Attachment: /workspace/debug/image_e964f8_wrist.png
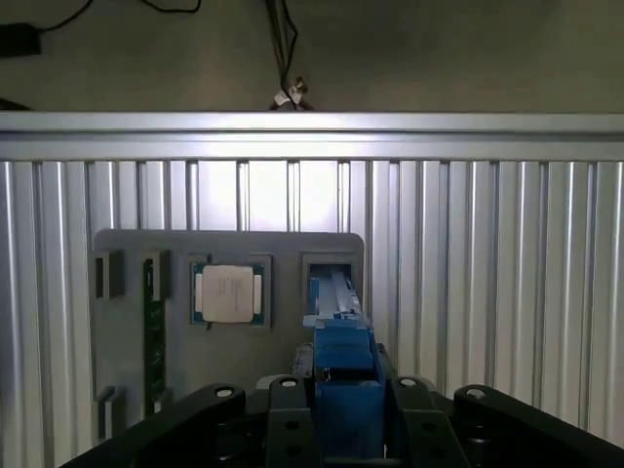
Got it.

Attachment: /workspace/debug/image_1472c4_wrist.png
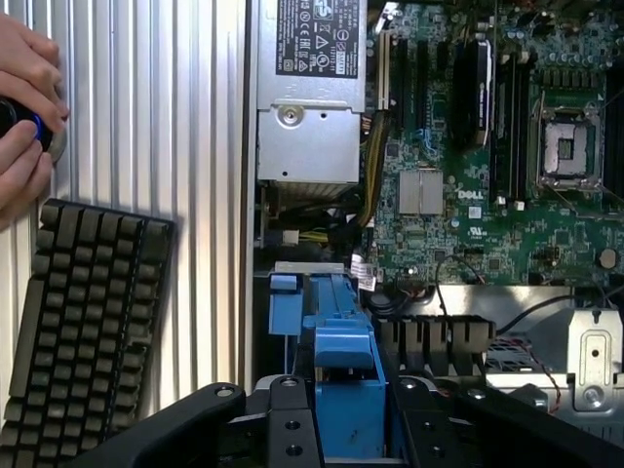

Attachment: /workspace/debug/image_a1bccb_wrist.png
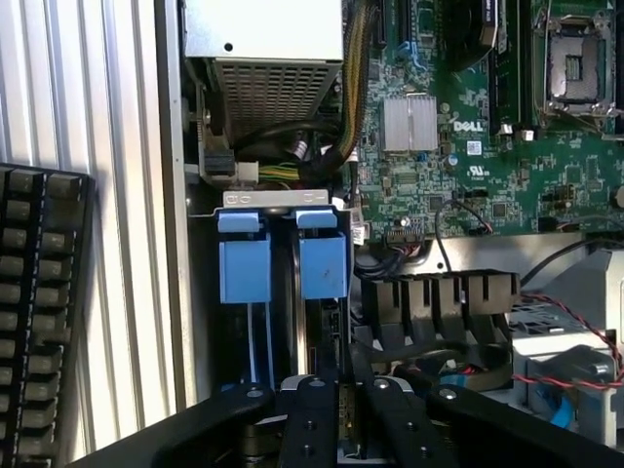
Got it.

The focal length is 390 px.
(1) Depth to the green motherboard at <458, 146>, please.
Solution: approx. 32.2 centimetres
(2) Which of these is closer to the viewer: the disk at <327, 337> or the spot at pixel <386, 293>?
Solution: the disk at <327, 337>
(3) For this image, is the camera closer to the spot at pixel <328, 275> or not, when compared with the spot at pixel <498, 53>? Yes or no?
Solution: yes
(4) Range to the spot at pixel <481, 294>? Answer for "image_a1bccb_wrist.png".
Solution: approx. 24.8 centimetres
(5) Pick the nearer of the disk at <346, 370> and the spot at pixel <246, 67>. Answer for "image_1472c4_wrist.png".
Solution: the disk at <346, 370>
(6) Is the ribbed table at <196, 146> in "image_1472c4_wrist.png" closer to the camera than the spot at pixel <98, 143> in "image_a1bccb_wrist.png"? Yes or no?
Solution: no
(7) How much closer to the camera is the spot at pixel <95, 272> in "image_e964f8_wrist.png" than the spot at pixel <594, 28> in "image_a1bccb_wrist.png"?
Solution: 6.7 centimetres
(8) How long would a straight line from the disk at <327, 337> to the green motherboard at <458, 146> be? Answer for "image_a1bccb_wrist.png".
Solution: approx. 22.3 centimetres
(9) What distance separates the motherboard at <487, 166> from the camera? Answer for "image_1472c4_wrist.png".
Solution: approx. 39.5 centimetres
